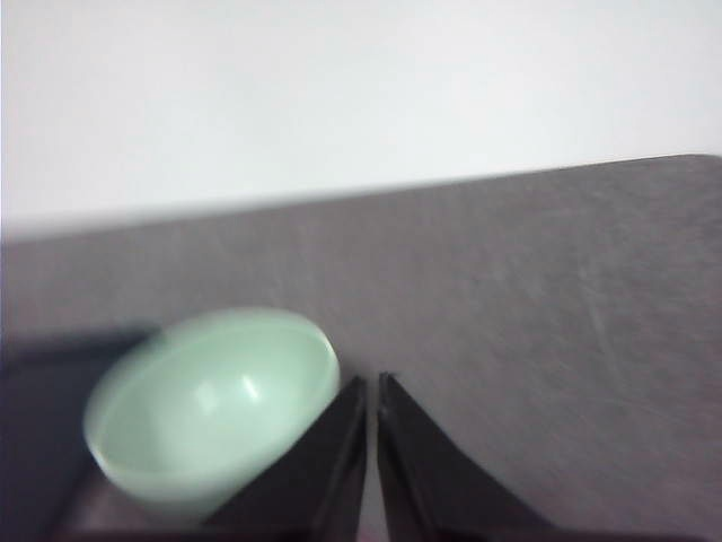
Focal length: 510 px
The range from the camera to the bowl at 209,412 is 31.9 centimeters.
The distance from the camera to pixel 517,350 is 35.2 centimeters.
Of pixel 325,501 and pixel 225,299, the one with the larger depth is pixel 225,299.
